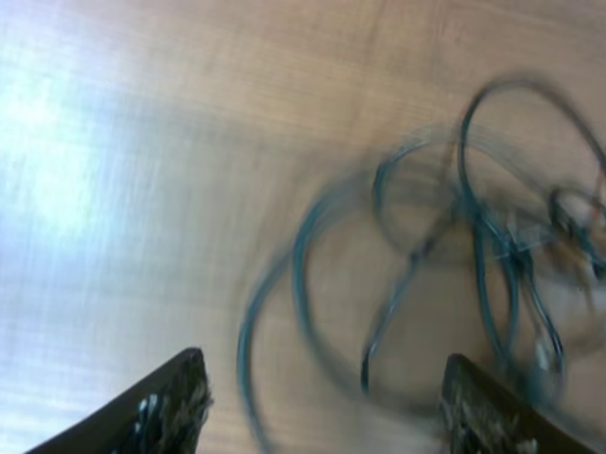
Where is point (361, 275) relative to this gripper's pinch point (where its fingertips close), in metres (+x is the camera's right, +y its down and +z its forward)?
(0.024, -0.010, 0.110)

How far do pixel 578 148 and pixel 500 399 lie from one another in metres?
0.21

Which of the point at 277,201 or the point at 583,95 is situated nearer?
the point at 277,201

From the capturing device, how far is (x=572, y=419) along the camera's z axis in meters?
0.22

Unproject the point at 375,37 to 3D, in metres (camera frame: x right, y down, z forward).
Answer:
(0.038, -0.100, 0.213)

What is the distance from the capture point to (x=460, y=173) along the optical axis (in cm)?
21.5

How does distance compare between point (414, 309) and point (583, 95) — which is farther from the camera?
point (583, 95)

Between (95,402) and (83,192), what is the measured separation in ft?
0.31

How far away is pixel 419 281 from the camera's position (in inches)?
8.22

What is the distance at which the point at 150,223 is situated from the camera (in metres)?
0.19

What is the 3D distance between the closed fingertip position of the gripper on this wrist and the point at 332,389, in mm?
115

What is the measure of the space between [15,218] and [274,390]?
0.457 feet

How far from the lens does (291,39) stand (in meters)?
0.21

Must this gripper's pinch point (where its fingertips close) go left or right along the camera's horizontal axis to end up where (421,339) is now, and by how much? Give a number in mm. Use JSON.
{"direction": "right", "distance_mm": 55}

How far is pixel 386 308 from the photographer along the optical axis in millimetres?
206

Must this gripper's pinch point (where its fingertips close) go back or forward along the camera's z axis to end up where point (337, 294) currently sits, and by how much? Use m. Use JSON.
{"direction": "forward", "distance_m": 0.108}

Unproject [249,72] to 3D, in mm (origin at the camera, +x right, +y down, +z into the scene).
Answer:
(-26, -76, 204)

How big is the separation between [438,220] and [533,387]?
0.11 meters

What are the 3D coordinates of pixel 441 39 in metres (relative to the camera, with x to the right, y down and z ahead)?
(0.075, -0.102, 0.218)

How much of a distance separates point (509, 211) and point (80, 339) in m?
0.22

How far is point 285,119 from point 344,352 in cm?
11.9

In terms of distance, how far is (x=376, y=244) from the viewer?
0.679ft

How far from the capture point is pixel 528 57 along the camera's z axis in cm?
22.4

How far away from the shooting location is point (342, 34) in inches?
8.30

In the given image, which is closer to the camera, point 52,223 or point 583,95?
point 52,223
